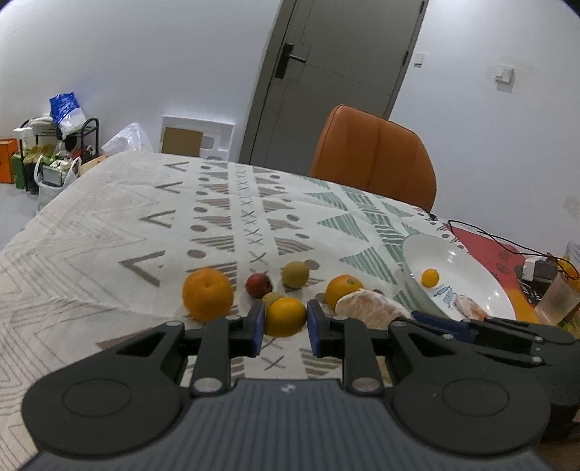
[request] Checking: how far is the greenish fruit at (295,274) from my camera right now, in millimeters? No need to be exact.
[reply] It's roughly 257 mm from the lens.
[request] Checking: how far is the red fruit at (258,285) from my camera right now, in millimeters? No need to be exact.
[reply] It's roughly 233 mm from the lens.
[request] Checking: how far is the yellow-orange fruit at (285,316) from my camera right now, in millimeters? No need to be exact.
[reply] It's roughly 130 mm from the lens.
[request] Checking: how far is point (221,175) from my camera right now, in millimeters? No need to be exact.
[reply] It's roughly 428 mm from the lens.
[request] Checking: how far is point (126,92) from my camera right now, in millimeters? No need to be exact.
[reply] It's roughly 1263 mm from the lens.
